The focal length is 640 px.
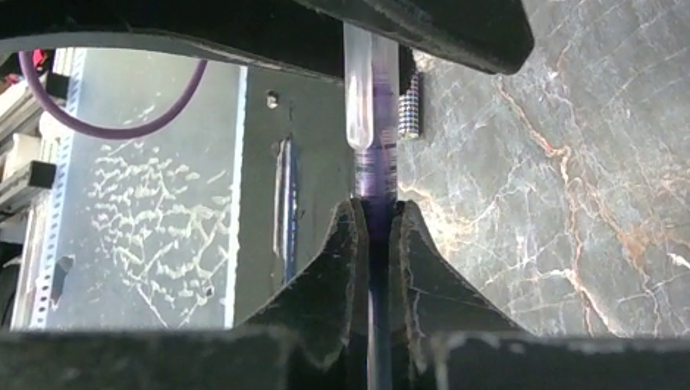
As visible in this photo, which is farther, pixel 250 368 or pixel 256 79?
pixel 256 79

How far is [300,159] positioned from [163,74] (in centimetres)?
23.4

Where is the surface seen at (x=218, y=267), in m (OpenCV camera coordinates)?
(-0.082, 0.047, 0.427)

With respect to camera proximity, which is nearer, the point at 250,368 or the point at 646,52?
the point at 250,368

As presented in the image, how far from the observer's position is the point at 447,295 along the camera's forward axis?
0.091 m

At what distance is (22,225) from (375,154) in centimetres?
84.1

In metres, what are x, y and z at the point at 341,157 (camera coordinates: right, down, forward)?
(-0.001, -0.021, 0.351)

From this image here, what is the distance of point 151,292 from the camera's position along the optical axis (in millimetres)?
495

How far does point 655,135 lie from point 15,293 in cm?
80.2

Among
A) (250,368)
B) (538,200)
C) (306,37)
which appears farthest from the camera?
(538,200)

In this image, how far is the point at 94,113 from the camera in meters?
0.670

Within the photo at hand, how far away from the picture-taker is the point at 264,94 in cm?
41.6

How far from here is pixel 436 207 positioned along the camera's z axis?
294 millimetres

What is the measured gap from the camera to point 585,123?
0.241 metres

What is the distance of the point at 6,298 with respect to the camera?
823mm

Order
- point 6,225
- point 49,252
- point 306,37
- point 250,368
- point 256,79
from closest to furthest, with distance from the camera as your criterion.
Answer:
point 250,368, point 306,37, point 256,79, point 49,252, point 6,225

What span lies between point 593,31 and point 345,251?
18.3cm

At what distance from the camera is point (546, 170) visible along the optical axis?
251mm

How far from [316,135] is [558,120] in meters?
0.158

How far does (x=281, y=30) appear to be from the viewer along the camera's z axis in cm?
13.4

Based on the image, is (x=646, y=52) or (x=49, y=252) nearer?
(x=646, y=52)

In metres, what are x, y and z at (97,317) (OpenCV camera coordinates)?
(-0.207, 0.102, 0.561)

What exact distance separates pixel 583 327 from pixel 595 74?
3.82 inches
